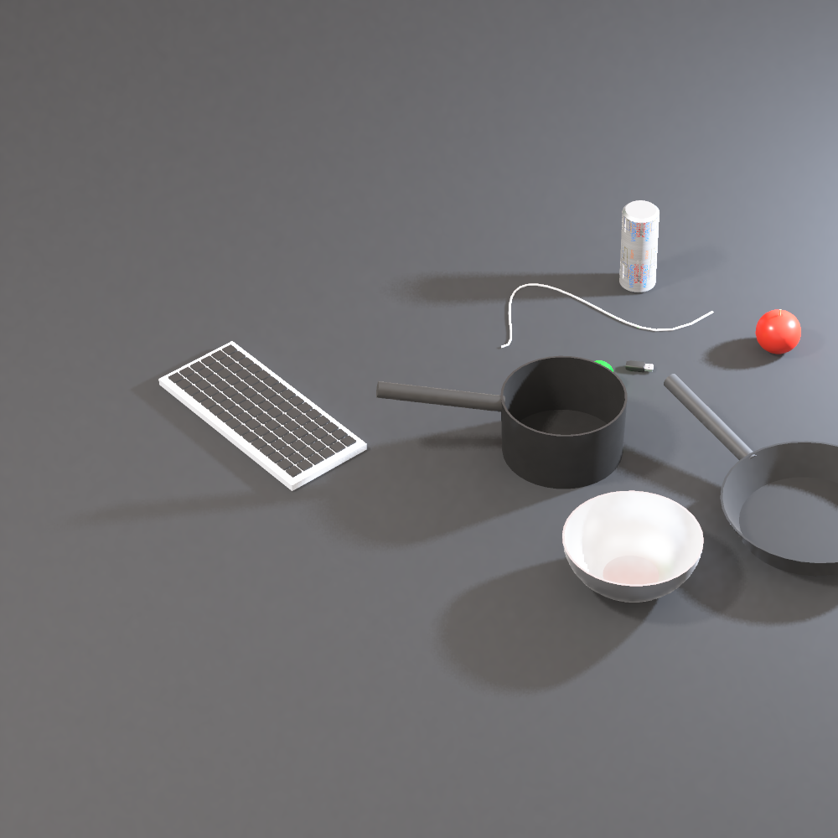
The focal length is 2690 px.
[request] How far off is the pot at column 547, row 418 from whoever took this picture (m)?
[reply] 3.71 metres.
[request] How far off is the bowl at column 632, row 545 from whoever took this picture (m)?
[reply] 3.51 metres.
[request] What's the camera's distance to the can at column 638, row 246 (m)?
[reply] 3.88 metres.
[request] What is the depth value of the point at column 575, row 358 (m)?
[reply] 3.67 metres.
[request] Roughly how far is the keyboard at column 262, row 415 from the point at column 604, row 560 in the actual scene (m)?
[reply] 0.54 metres.
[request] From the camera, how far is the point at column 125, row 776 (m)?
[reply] 3.22 metres.
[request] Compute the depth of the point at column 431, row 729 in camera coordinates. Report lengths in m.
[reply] 3.27 metres.
